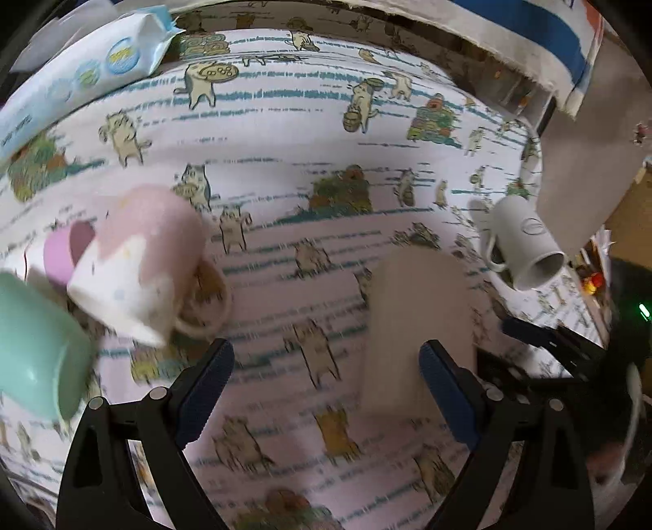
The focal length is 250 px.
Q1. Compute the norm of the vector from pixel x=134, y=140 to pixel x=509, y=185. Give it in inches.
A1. 22.3 in

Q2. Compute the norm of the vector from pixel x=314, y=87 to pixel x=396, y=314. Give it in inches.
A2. 6.9 in

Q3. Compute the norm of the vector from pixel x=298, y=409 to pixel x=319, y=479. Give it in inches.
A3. 2.1 in

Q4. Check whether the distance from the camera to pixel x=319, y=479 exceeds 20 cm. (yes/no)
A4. No.

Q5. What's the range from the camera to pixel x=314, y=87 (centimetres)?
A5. It's roughly 15.6 cm from the lens.

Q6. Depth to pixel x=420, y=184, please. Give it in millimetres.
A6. Looks like 293 mm.

